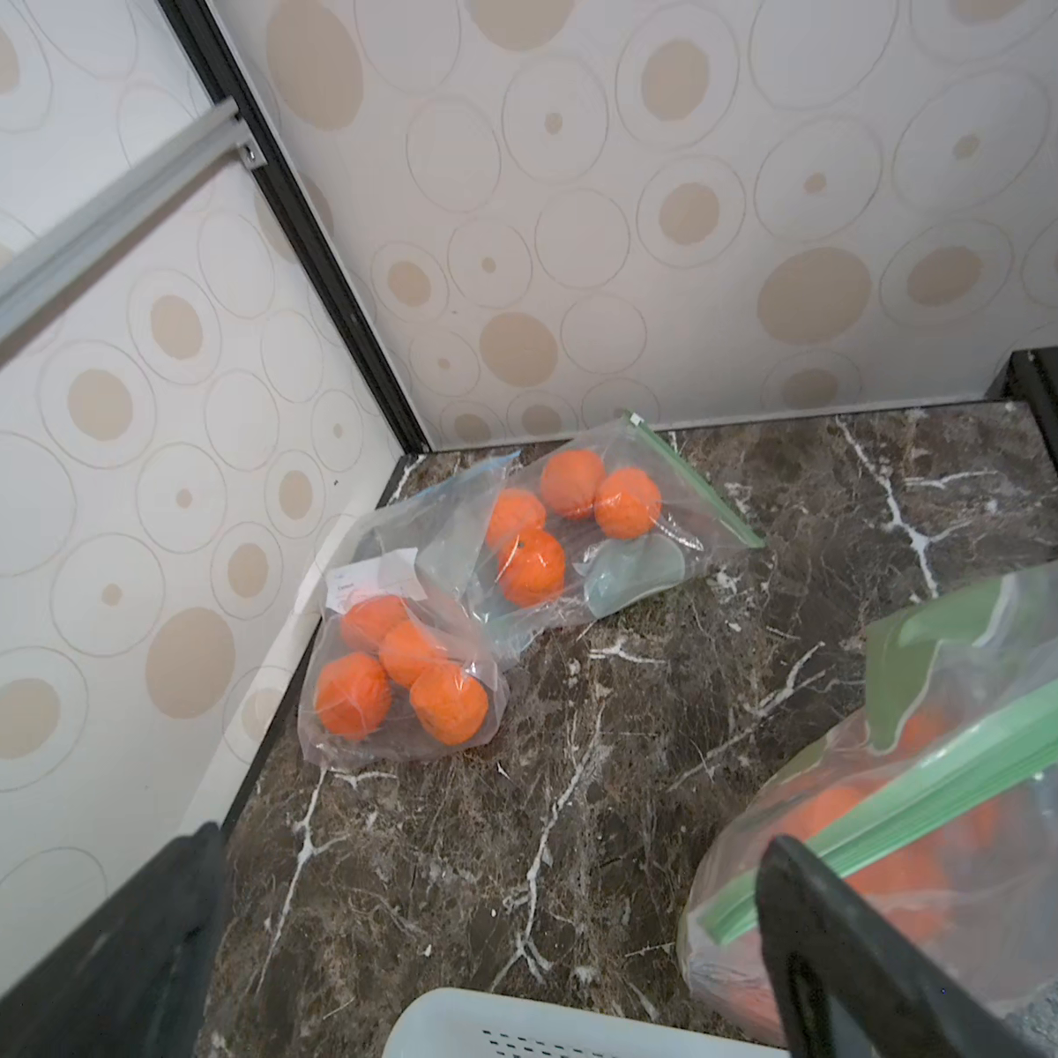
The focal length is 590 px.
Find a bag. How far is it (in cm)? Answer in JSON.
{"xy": [612, 523], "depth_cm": 61.4}
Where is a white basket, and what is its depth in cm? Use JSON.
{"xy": [453, 1023], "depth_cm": 33.2}
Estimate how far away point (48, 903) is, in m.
0.485
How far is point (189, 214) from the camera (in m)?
0.602
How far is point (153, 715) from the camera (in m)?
0.573
